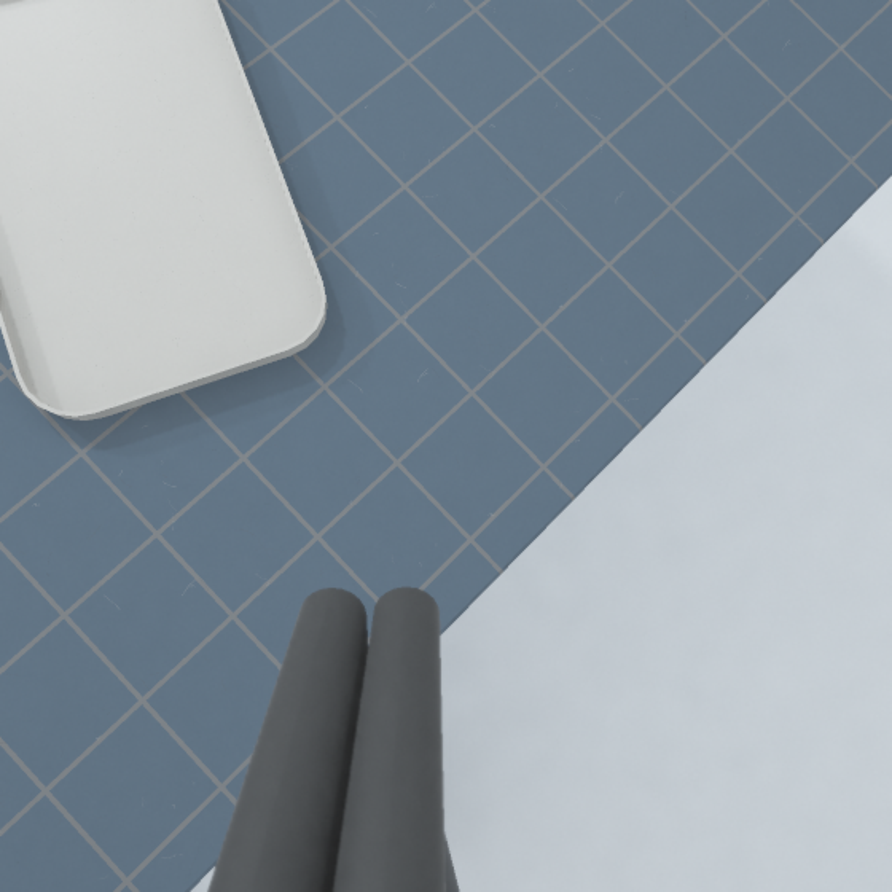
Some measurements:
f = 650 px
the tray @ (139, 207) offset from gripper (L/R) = left: 140 mm
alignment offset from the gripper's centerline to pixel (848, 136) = right: 263 mm / up: 109 mm
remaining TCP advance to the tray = 271 mm
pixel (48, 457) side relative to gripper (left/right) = left
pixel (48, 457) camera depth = 311 mm
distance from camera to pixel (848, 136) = 391 mm
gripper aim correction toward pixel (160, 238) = left: 129 mm / up: 53 mm
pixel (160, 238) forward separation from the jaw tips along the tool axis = 264 mm
